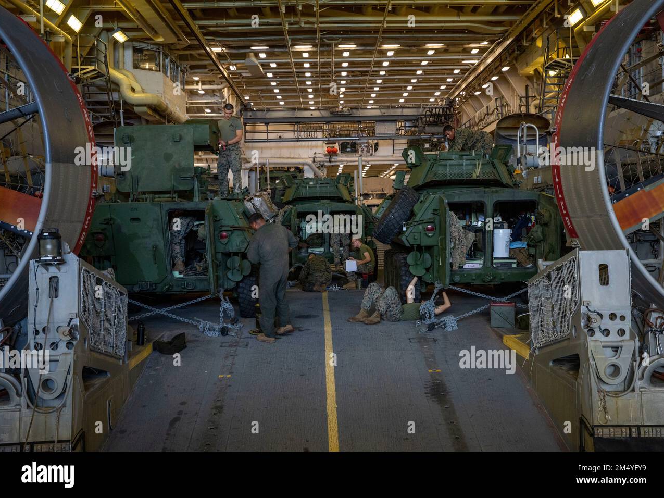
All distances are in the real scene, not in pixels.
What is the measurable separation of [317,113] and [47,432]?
25.0 meters

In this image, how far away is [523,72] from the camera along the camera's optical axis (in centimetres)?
1816

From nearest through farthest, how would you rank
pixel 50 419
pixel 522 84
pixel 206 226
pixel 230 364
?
pixel 50 419, pixel 230 364, pixel 206 226, pixel 522 84

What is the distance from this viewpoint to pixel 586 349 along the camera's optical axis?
4.42 meters

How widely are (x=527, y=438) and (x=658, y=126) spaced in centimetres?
517

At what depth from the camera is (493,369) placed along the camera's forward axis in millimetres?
6038

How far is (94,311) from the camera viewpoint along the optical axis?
4978mm

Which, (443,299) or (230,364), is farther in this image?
(443,299)

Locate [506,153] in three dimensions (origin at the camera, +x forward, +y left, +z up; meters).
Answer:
(9.37, -2.66, 1.46)

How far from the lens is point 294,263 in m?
12.2

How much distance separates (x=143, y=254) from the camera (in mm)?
8140

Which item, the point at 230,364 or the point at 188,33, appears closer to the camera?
the point at 230,364

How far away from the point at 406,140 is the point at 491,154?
2003 centimetres

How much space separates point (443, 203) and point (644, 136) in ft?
8.09

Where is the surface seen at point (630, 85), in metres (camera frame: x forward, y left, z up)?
(11.48, -5.58, 3.06)

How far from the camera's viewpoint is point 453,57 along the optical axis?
1968 centimetres

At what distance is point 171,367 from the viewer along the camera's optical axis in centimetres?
629

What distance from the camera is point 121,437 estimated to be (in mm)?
4993

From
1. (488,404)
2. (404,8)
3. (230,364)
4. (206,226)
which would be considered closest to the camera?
(488,404)

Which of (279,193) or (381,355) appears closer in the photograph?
(381,355)

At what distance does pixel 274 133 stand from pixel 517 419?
2513 cm
